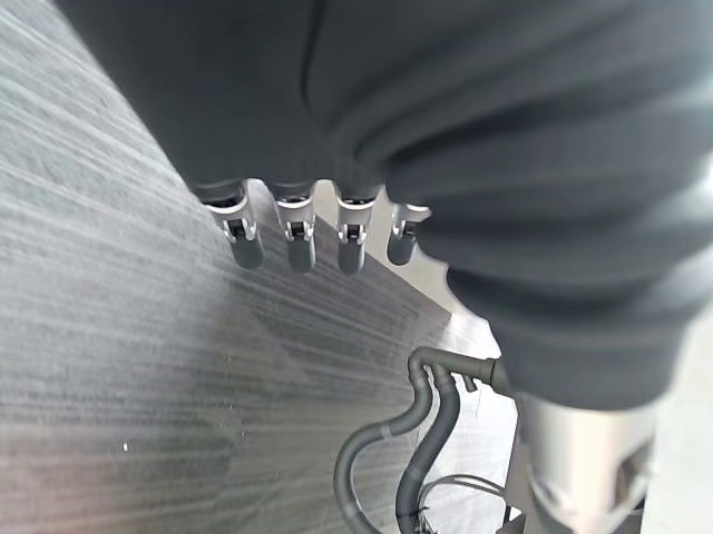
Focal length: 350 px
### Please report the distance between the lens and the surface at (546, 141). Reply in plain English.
2.4 inches, roughly.

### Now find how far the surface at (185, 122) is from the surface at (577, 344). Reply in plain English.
It comes to 4.4 inches.

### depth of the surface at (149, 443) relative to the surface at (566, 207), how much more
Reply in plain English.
Estimated 13.8 inches.

